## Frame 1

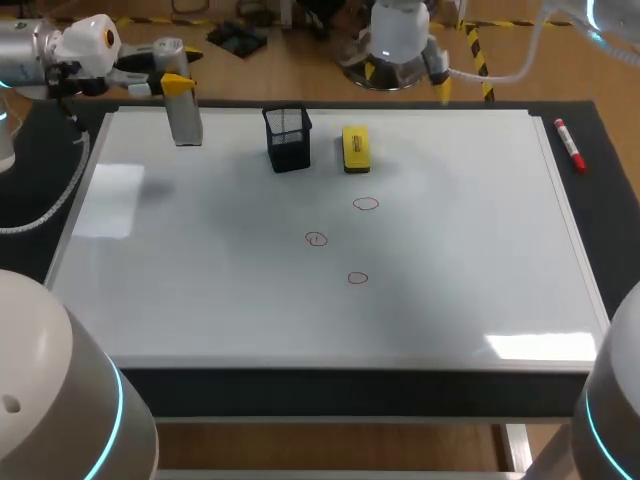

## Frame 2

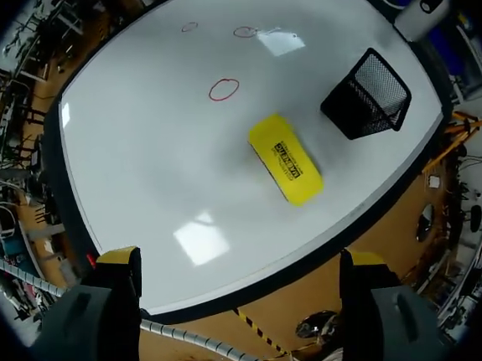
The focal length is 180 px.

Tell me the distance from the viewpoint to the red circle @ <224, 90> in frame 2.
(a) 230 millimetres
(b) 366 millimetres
(a) 230 millimetres

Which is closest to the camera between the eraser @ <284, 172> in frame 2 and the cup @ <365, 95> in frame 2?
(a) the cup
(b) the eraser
(a) the cup

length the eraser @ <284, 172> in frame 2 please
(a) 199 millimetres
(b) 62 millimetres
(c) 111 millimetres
(c) 111 millimetres

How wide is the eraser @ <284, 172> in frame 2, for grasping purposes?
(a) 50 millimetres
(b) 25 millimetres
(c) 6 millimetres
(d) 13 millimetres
(a) 50 millimetres

